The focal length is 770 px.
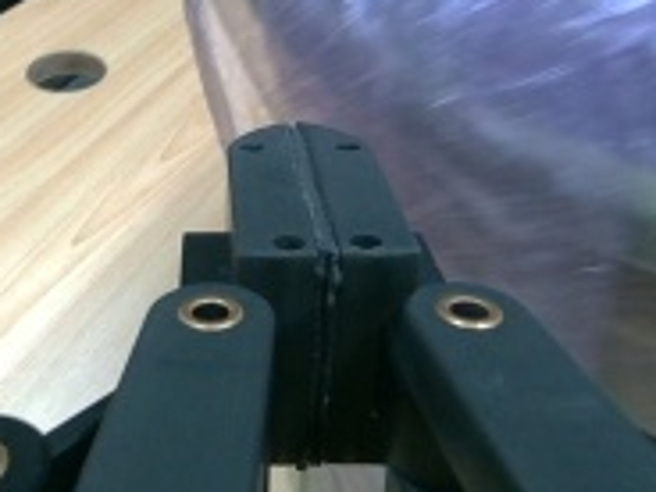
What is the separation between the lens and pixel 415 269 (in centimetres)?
8.6

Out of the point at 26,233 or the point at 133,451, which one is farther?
the point at 26,233

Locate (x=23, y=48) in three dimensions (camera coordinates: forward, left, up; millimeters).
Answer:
(477, 200, 129)

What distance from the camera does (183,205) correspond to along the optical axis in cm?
38.4

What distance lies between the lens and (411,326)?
0.256 ft

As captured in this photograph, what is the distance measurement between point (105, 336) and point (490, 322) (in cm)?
26.5

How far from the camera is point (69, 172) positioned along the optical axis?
391mm

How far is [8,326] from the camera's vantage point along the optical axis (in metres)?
0.315

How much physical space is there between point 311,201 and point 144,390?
0.038 m

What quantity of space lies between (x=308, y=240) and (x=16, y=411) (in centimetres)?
24.0

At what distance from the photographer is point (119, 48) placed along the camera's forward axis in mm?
490

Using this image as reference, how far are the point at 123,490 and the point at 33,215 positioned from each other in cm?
33.8

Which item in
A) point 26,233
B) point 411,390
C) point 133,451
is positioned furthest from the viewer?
point 26,233

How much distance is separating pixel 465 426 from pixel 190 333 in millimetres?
25

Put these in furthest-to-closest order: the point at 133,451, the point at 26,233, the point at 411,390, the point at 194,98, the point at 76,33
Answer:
the point at 76,33 > the point at 194,98 > the point at 26,233 > the point at 411,390 > the point at 133,451

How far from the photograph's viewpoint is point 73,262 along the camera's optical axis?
34.6cm

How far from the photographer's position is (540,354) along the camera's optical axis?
0.241 feet

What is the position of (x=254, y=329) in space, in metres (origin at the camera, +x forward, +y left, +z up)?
(0.073, 0.007, -0.008)

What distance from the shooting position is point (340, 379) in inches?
3.51

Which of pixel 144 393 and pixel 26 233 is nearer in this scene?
pixel 144 393

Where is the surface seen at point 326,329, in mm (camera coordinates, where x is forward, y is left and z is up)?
(87, 0, -9)

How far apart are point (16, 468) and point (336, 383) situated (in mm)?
40
